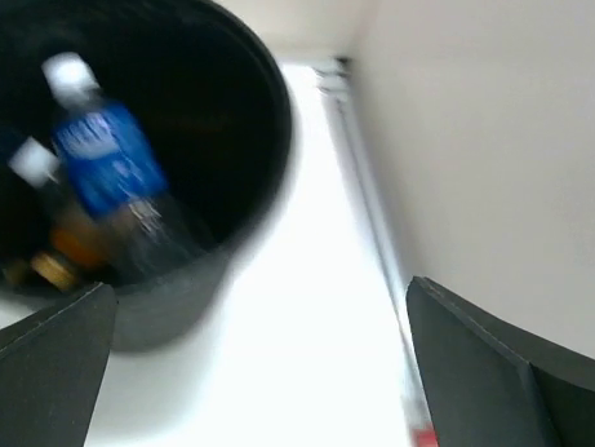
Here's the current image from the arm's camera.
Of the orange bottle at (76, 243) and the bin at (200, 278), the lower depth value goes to the bin.
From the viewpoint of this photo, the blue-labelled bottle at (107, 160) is 354 millimetres away.
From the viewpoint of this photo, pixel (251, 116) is 370 millimetres away.
